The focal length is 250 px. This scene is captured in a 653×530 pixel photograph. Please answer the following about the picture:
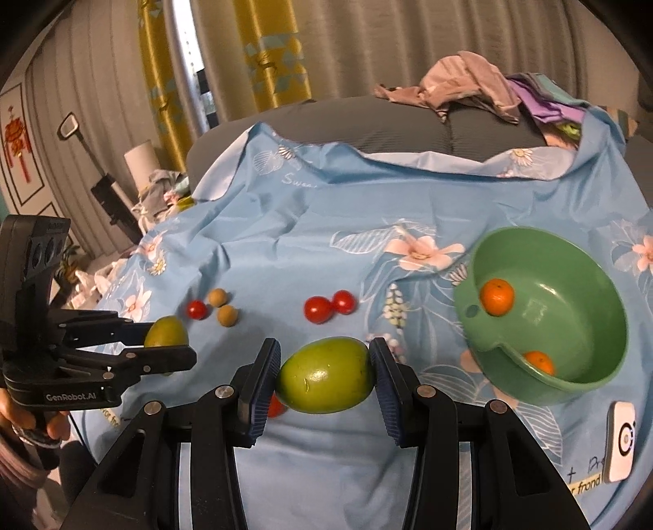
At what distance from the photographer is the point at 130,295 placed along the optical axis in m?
0.38

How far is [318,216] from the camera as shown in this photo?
447mm

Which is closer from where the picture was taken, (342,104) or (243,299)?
(243,299)

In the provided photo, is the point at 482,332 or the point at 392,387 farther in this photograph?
the point at 482,332

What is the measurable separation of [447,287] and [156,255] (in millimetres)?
556

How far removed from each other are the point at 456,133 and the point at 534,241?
387mm

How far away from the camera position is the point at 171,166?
1056 millimetres

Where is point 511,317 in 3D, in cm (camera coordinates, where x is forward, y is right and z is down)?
(22.5, 21.0, 4.3)

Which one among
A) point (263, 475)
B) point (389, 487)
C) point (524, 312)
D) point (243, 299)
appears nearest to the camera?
point (389, 487)

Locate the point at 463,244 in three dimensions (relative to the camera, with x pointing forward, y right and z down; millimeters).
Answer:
(306, 190, -48)

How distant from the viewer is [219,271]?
37.7 cm

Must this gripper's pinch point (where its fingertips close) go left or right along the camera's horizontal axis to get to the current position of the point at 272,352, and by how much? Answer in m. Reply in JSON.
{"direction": "left", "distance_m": 0.025}

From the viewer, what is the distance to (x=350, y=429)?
16.6 centimetres

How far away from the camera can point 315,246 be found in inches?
14.00

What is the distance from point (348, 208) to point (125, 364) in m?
0.43

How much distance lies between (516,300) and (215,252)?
43.3 cm

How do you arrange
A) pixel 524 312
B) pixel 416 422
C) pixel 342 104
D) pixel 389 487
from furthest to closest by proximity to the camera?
pixel 342 104 > pixel 524 312 > pixel 389 487 > pixel 416 422

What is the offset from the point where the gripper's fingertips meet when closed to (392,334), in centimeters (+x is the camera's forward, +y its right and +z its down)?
(8.7, 5.9, 1.2)

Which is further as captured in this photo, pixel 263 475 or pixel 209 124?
pixel 209 124

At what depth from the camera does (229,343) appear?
279mm

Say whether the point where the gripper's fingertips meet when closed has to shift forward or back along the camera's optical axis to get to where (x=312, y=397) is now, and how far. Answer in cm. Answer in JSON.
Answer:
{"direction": "back", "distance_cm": 3.6}

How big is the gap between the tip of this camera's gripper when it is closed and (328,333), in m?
0.14

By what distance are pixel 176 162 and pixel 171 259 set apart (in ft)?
3.13

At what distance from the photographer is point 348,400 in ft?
0.31

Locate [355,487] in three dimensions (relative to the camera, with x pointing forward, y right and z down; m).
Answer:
(0.137, 0.022, 0.153)

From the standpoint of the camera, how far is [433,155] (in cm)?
48.0

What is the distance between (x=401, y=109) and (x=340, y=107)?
15.4 cm
